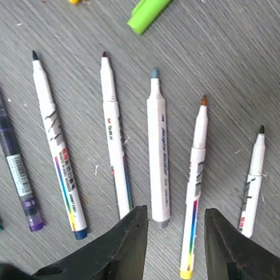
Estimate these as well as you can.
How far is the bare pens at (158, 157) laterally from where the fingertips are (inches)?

Left by 0.5 in.

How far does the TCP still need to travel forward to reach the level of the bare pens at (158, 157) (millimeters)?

About 68 mm.

